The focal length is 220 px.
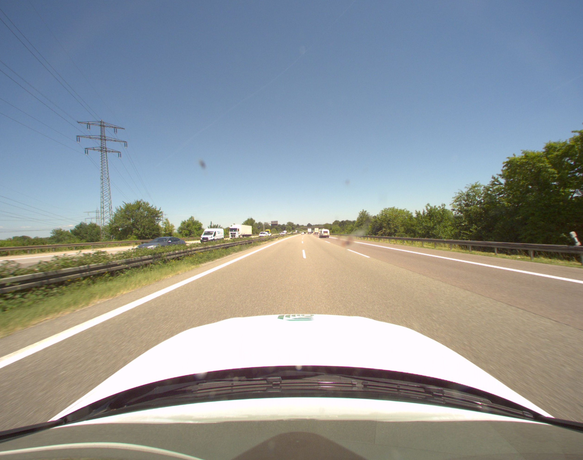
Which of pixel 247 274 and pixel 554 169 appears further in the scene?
pixel 554 169

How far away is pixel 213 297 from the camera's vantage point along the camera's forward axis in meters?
5.31

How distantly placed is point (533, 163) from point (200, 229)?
204ft

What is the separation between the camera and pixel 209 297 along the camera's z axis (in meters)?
5.36

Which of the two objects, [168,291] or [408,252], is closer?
[168,291]

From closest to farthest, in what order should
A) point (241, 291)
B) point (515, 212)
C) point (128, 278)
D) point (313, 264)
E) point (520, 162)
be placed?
point (241, 291), point (128, 278), point (313, 264), point (520, 162), point (515, 212)

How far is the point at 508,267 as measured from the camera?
8.68 metres

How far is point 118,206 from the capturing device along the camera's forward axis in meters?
41.9

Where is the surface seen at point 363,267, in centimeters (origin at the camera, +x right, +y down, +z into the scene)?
(296, 155, 921)

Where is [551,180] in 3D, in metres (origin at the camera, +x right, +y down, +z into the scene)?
(15.05, -2.83, 12.84)

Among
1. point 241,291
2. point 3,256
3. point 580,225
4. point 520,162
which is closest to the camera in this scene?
point 241,291

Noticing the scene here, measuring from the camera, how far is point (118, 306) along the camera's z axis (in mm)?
4825

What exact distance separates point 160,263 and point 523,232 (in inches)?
802

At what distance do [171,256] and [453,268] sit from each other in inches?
479

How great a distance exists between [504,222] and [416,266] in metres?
12.5

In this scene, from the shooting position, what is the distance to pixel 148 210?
4179cm

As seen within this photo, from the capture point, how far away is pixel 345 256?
13488mm

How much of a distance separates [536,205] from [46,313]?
22551 mm

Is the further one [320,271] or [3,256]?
[3,256]

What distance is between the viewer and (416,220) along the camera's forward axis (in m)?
30.4

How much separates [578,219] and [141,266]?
22690 millimetres

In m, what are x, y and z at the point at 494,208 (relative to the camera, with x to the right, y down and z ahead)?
(16.09, -1.69, 17.60)

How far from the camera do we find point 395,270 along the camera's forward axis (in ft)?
27.8
